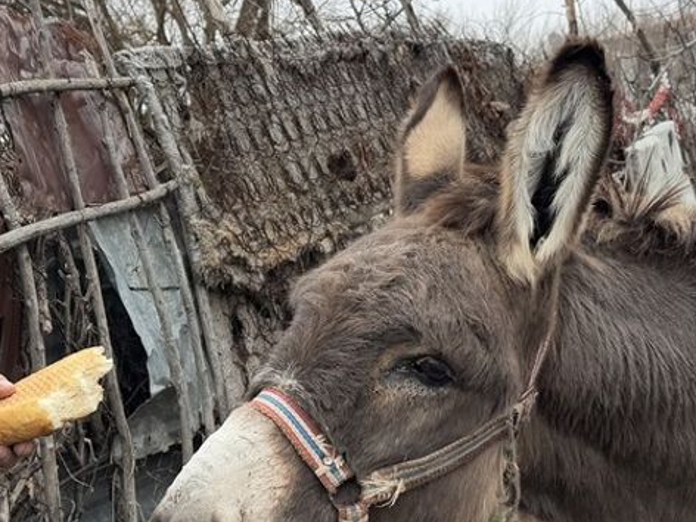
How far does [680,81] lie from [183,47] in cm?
874

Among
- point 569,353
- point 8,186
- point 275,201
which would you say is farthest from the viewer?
point 275,201

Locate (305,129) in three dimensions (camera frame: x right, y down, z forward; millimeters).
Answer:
(-236, -694, 5421)

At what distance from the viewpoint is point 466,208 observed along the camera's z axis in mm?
2106

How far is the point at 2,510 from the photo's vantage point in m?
3.32

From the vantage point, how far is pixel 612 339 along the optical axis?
7.32ft

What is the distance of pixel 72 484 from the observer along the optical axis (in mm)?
4022

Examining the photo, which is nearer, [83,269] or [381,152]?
[83,269]

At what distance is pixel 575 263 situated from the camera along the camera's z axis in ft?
7.46

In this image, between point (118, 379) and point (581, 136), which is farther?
point (118, 379)

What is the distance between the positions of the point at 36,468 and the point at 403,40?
4074 millimetres

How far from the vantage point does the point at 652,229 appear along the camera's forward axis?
2.45 metres

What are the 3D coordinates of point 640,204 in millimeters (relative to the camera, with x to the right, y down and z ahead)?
(681, -127, 2480)

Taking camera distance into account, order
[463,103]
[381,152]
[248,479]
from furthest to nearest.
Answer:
[381,152] → [463,103] → [248,479]

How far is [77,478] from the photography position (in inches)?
157

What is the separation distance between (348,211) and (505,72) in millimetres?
3252

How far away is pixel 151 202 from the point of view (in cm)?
427

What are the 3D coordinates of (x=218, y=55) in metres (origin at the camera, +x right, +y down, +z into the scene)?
(-0.63, -0.98, 4.90)

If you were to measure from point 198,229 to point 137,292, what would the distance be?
408 millimetres

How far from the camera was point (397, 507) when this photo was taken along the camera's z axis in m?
1.88

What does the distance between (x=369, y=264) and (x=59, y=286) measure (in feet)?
8.02

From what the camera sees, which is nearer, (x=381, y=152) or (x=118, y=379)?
(x=118, y=379)

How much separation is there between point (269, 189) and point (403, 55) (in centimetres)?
210
